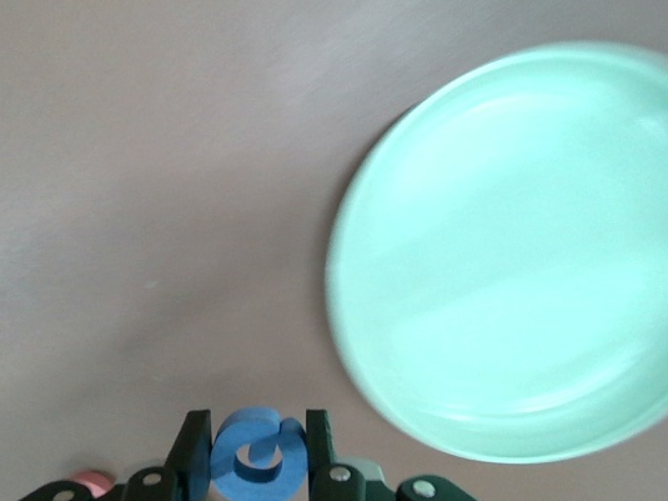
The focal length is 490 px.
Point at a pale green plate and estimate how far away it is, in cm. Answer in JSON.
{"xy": [510, 256], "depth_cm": 24.2}
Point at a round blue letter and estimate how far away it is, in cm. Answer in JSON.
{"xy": [257, 461], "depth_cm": 15.1}
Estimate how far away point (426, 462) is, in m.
0.274
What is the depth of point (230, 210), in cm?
23.9
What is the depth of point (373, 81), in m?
0.226
